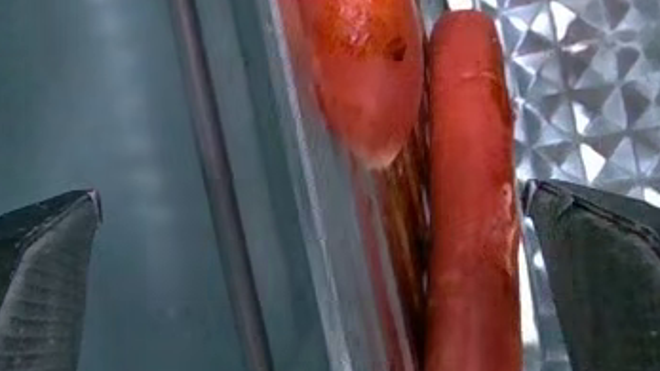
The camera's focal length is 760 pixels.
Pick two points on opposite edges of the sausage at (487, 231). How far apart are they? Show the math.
Real size ≈ 1.6 cm
Opposite edges: (432, 231), (518, 231)
Size in pixels = 518 − 432 = 86 px
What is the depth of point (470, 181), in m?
0.138
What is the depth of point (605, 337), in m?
0.082
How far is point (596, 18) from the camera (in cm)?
20.8
